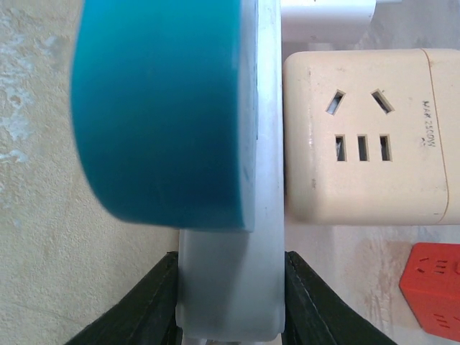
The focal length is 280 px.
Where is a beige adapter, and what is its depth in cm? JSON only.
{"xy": [372, 115], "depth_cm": 8.6}
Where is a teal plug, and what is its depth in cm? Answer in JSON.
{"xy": [163, 88], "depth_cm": 4.3}
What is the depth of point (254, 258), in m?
0.079
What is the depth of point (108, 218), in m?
0.125
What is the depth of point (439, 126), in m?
0.085
